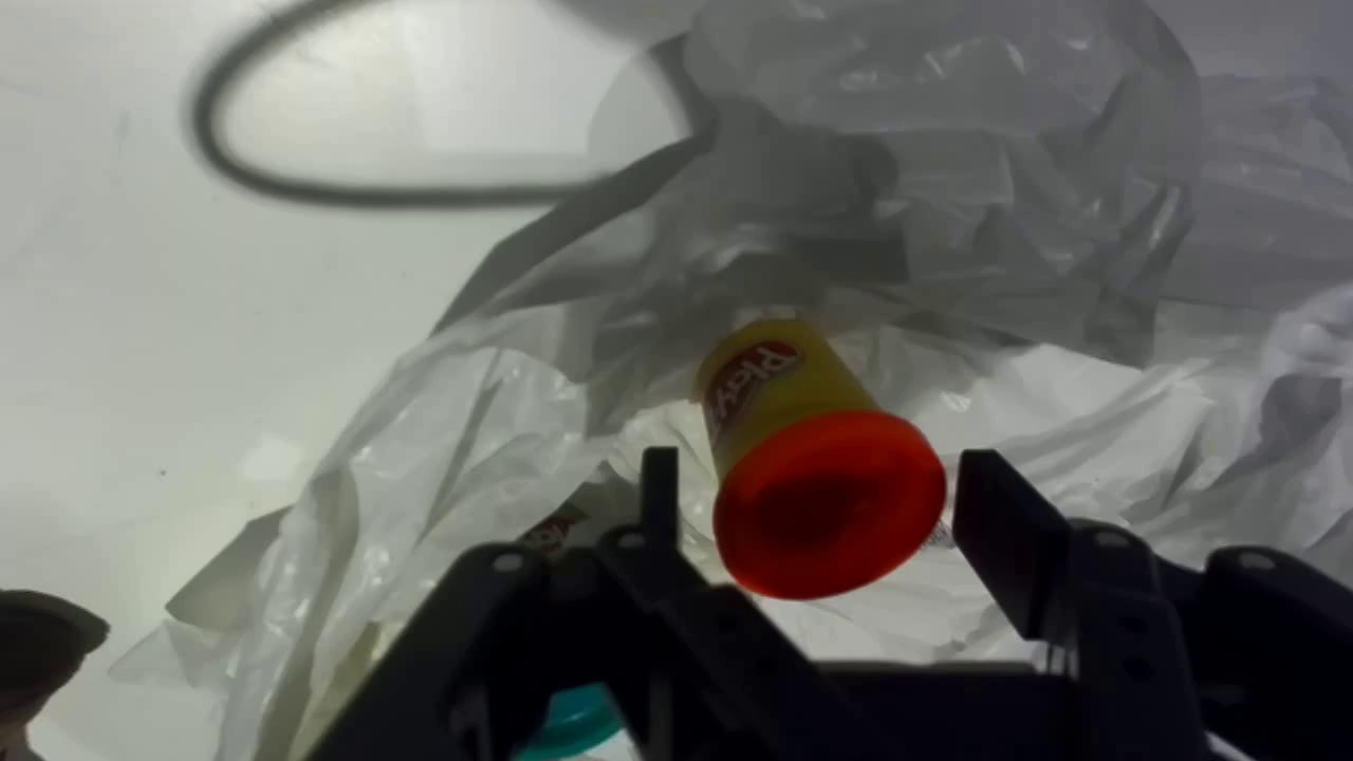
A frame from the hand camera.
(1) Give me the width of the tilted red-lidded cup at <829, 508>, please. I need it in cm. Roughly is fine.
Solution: 5 cm wide.
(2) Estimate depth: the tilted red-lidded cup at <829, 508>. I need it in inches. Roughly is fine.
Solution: Close to 7 in.
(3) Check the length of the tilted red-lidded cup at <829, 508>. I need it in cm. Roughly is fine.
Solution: It's about 7 cm long.
